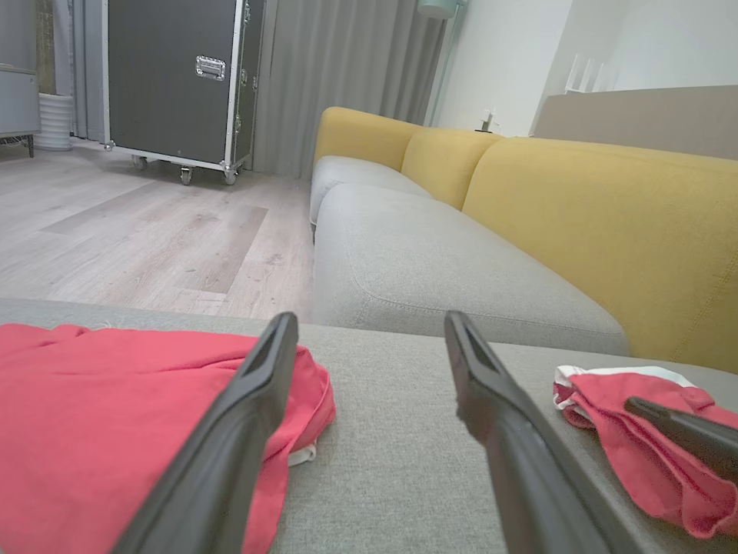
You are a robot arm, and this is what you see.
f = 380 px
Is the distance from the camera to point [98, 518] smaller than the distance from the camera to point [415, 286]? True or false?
true
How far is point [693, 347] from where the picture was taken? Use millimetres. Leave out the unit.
661
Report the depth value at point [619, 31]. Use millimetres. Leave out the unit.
1673
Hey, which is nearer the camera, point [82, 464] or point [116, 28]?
point [82, 464]
